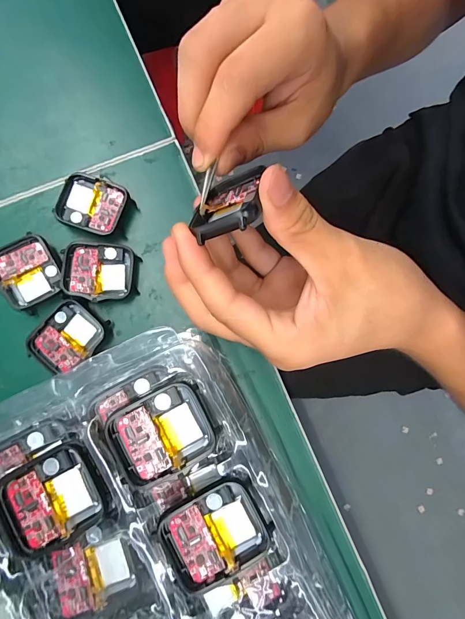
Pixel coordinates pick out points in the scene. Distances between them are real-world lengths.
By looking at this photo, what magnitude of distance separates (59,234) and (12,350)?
82 mm

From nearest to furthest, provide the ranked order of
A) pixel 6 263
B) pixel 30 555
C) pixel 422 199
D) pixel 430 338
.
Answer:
pixel 30 555 < pixel 430 338 < pixel 6 263 < pixel 422 199

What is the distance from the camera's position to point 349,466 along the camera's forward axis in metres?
0.951

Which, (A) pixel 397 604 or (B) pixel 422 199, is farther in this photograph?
(A) pixel 397 604

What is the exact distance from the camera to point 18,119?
9.35 inches

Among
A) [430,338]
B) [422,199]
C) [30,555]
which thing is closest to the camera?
[30,555]

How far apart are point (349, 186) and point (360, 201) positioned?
0.068 feet

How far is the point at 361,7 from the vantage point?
0.784 feet

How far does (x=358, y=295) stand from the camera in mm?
157

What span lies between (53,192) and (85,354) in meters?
0.115

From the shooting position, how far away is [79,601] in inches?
5.78

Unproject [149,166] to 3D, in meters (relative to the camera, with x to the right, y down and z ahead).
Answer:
(-0.059, -0.102, 0.233)

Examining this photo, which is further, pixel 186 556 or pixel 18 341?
pixel 18 341

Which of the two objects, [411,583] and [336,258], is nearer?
[336,258]

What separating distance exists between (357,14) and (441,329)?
0.230 m

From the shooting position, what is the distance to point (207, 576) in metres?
0.143

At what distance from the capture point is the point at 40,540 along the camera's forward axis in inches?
5.58

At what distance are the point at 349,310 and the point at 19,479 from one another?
0.555 ft

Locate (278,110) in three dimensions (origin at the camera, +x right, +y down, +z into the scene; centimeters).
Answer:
(2.5, -10.9, 18.0)

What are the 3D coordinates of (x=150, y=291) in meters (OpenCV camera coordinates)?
(-0.055, -0.012, 0.222)

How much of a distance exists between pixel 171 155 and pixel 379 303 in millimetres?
174

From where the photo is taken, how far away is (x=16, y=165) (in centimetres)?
23.4

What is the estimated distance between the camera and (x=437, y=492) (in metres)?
0.896
